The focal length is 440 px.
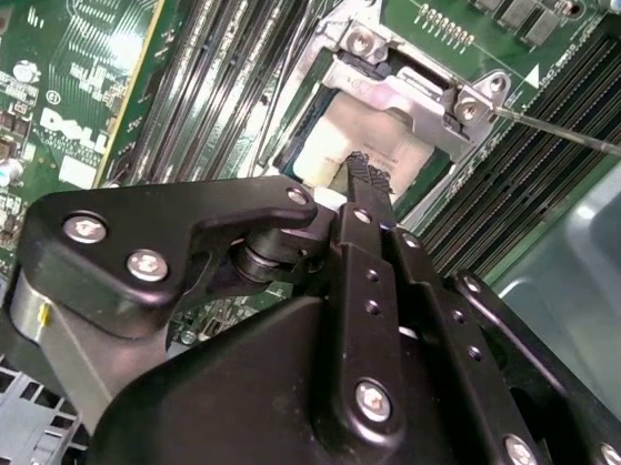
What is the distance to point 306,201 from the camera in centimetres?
11.5

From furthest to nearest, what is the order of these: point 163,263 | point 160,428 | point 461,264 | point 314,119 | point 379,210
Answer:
point 461,264, point 314,119, point 379,210, point 163,263, point 160,428

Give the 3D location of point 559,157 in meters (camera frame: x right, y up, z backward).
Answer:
(0.096, 0.029, -0.166)

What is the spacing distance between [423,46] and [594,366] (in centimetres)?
12.4

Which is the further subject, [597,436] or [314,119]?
[314,119]

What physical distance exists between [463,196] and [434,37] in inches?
2.54

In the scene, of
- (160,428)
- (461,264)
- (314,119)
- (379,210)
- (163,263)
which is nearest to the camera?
(160,428)

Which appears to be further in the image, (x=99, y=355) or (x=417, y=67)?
(x=417, y=67)

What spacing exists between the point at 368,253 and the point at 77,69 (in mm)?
129

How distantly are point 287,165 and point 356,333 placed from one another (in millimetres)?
107

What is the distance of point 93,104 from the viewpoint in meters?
0.165

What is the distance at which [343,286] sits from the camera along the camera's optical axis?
3.35 inches

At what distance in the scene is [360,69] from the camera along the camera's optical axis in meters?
0.149

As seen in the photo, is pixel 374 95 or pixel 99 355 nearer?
pixel 99 355

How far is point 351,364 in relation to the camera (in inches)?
2.64

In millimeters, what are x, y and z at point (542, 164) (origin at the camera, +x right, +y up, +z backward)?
(92, 27, -171)

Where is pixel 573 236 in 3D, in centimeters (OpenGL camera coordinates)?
(10.9, -0.2, -17.8)

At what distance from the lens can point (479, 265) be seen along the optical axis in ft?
0.650

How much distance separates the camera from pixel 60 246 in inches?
2.62

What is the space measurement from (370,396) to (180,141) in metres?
0.133

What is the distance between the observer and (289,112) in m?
0.162

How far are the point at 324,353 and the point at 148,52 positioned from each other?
0.101 m

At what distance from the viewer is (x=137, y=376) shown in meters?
0.066
